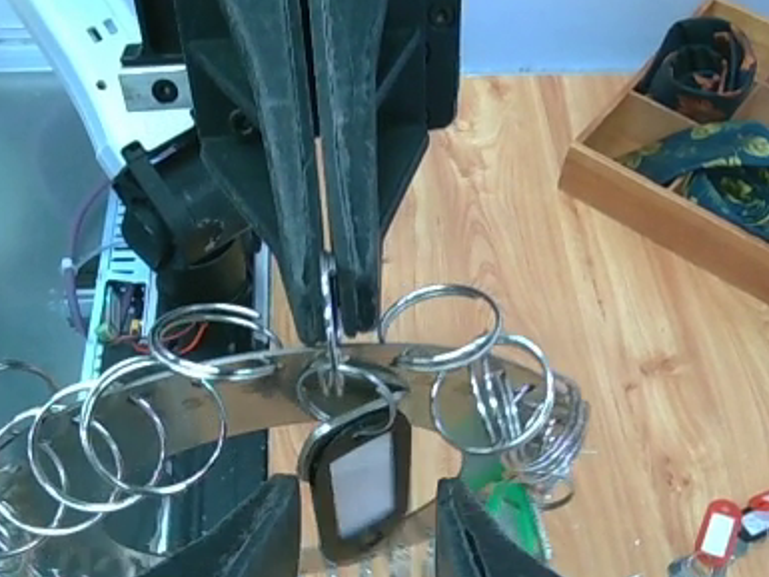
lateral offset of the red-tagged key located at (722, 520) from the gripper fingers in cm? 21.7 centimetres right
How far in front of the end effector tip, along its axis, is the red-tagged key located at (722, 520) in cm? 18.4 centimetres
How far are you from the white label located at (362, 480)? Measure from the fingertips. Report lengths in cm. 0.7 centimetres
